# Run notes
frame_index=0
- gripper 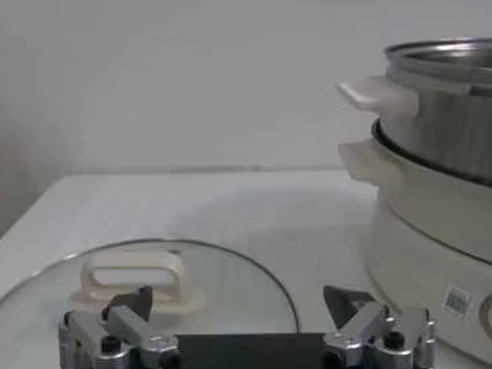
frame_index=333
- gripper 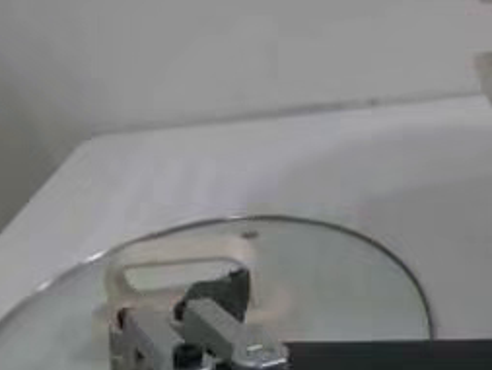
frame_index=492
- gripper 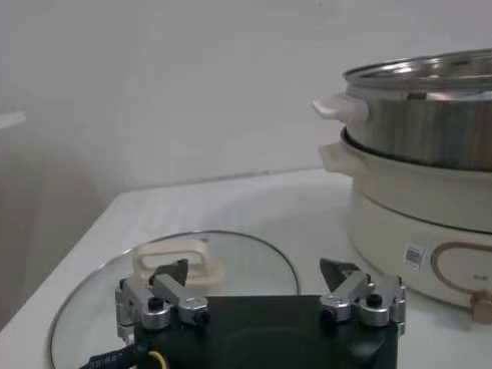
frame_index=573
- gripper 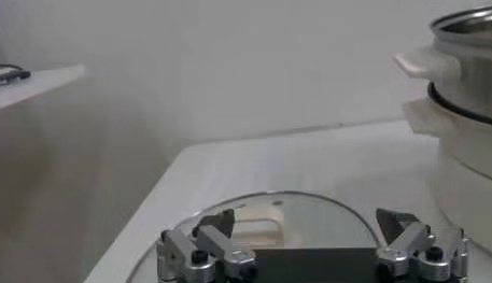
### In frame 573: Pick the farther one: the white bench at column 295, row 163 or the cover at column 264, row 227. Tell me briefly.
The white bench lies farther out.

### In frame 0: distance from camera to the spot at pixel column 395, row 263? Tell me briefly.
I'd say 0.37 m.

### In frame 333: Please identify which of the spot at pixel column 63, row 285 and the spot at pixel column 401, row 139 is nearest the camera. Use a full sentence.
The spot at pixel column 63, row 285 is closer to the camera.

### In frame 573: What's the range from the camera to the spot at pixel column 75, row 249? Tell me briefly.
0.98 m or so.

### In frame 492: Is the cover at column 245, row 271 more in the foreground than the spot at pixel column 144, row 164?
yes

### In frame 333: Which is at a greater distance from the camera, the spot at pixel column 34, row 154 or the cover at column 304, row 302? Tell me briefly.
That would be the spot at pixel column 34, row 154.

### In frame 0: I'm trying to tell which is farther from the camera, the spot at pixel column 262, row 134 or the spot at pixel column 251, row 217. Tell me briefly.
Probably the spot at pixel column 262, row 134.

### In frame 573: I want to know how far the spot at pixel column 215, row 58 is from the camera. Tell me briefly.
The depth is 0.71 m.

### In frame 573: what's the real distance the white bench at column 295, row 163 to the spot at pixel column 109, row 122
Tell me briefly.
0.44 m or so.

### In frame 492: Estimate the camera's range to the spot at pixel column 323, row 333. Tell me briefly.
About 0.14 m from the camera.

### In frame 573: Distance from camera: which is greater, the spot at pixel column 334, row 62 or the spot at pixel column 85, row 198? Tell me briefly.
That would be the spot at pixel column 85, row 198.

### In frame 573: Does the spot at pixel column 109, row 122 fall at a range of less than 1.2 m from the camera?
yes

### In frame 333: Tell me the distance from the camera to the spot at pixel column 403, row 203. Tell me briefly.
Somewhere near 0.51 m.

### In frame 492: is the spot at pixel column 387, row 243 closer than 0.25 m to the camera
no

